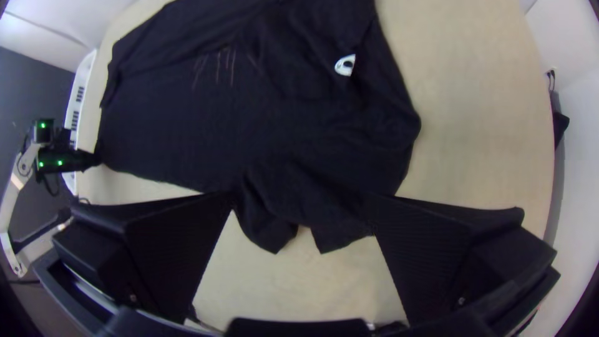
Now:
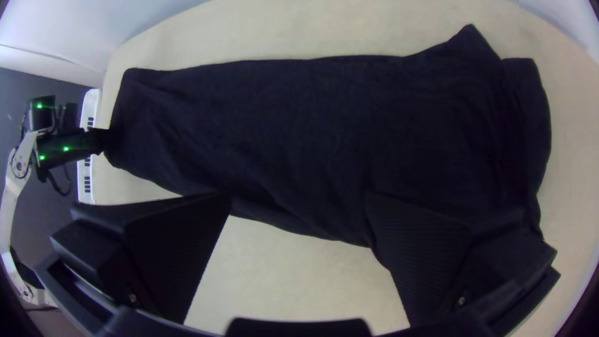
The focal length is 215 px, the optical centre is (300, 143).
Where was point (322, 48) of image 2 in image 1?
out of view
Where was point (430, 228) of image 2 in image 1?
on the gripper
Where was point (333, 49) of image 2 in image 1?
out of view
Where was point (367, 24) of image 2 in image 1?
out of view
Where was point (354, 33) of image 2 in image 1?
out of view
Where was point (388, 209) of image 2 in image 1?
on the gripper
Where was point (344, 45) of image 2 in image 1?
out of view
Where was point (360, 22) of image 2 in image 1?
out of view
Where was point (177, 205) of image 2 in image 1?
on the gripper
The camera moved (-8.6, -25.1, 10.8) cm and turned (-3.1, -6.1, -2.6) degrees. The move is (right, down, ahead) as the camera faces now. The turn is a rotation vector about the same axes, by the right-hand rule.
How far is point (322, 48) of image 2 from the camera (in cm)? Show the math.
Match in image 1: out of view, so can't triangulate
Depth ≈ 19.1 cm
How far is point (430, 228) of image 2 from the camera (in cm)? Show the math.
Match in image 1: it moves with the camera, so can't triangulate
Depth ≈ 5.6 cm
